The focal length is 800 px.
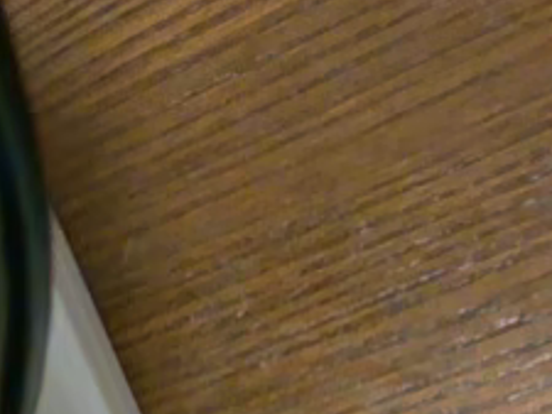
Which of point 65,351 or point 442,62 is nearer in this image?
point 65,351

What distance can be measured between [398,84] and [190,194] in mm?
34

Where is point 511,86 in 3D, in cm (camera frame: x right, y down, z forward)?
(3.1, -1.7, 12.2)

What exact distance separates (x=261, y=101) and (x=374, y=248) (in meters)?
0.027

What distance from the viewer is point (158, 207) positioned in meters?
0.120

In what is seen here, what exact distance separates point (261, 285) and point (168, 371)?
0.019 m

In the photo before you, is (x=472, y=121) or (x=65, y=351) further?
(x=472, y=121)

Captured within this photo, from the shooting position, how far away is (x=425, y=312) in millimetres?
120

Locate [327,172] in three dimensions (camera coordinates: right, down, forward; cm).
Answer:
(0.7, -0.5, 12.1)

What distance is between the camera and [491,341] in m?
0.120

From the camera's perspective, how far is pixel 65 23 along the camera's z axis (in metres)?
0.122

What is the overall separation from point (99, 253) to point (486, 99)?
0.195 ft

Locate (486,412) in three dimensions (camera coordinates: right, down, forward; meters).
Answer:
(0.028, 0.029, 0.119)

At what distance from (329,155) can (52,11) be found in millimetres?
48

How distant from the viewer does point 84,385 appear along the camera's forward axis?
0.323ft

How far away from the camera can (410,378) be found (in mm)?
119

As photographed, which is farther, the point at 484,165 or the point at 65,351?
the point at 484,165

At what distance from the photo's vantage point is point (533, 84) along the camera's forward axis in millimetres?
122

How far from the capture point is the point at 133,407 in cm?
11.4

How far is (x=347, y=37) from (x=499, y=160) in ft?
0.090

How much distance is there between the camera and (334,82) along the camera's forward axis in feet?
0.401
